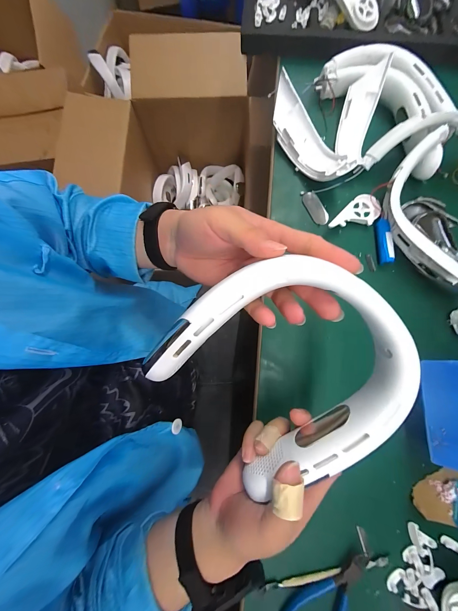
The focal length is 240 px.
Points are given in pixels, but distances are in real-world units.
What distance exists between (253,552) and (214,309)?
216 millimetres

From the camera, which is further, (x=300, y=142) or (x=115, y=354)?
(x=300, y=142)

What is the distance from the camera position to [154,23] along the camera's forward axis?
3.340 feet

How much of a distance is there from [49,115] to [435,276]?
1189 mm

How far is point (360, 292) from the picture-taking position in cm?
16.4

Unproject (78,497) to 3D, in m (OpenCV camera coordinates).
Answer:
(-0.122, 0.155, 0.194)

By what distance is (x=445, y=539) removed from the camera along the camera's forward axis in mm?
288

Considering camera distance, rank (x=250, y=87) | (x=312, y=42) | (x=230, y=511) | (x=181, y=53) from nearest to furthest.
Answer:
1. (x=230, y=511)
2. (x=312, y=42)
3. (x=181, y=53)
4. (x=250, y=87)

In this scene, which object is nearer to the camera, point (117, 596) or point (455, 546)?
point (117, 596)

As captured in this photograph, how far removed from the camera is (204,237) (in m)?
0.20

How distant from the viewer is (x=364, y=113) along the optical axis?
0.38 metres

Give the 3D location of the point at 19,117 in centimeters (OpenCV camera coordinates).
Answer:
(-73.4, -65.7, 84.0)

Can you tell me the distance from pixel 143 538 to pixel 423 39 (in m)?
0.83

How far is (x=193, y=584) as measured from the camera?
22.2 cm

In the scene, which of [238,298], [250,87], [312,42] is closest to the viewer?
[238,298]

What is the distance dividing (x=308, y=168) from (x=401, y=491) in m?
0.46

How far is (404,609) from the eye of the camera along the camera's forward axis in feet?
0.89

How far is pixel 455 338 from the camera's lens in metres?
0.34

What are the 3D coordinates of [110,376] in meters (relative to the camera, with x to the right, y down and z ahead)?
(-0.141, 0.085, 0.285)

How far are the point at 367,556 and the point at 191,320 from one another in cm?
35.2

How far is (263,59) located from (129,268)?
3.302 feet

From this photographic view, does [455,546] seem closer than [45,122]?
Yes

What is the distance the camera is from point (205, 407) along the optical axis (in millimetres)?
437
